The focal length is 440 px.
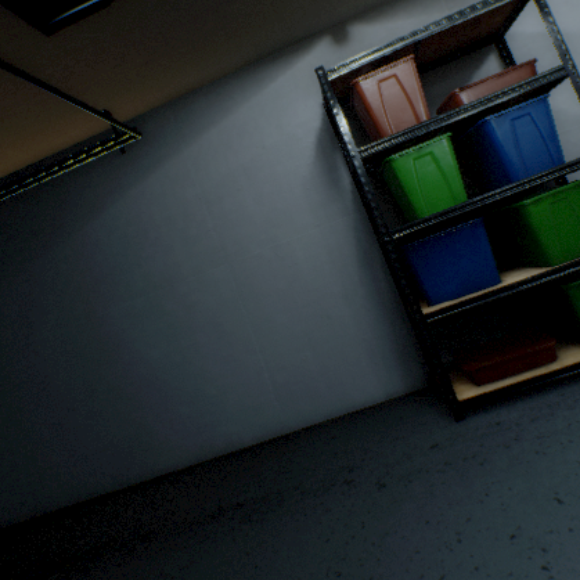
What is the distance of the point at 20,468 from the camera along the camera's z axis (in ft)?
11.5

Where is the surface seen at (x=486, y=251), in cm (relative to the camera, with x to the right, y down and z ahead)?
(104, -22, 233)

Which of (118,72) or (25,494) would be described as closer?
(118,72)

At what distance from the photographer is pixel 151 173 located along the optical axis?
3.12 metres

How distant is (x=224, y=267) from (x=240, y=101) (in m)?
1.17

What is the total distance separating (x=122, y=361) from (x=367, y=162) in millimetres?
2232

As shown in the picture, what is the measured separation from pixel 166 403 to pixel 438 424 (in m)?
1.85

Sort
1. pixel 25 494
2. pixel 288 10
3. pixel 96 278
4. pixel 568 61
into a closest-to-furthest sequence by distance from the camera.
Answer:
pixel 568 61 < pixel 288 10 < pixel 96 278 < pixel 25 494

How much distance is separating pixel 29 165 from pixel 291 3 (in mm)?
2277

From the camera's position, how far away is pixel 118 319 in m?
3.27

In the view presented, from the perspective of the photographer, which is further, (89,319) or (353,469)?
(89,319)

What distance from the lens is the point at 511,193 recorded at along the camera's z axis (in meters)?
2.21

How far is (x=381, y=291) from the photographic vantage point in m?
2.97

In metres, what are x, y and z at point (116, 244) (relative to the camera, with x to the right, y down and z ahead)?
(-1.26, -0.35, 3.21)

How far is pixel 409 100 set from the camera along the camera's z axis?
7.51 feet

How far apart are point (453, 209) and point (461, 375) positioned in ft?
3.31

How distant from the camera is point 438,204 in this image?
2.31 m

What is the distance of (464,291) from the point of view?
7.88 ft

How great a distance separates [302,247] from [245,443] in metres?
1.41

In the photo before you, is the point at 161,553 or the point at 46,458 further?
the point at 46,458

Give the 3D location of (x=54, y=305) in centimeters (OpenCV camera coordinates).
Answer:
(-175, 9, 333)

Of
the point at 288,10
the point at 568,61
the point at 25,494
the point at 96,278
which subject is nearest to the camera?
the point at 568,61

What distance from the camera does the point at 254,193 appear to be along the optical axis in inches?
119
